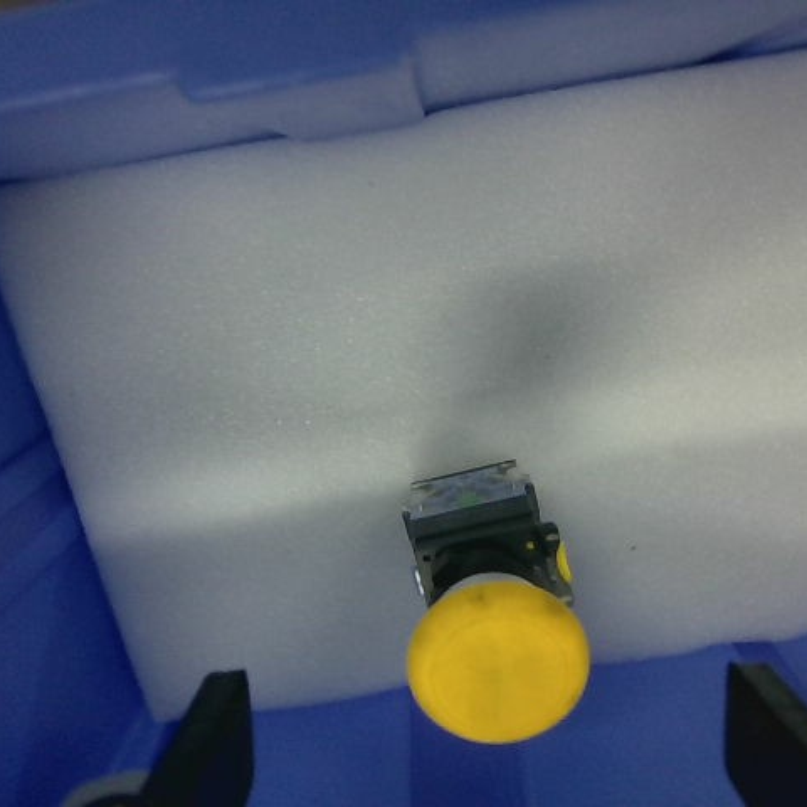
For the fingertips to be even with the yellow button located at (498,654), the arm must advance 1.7 cm.
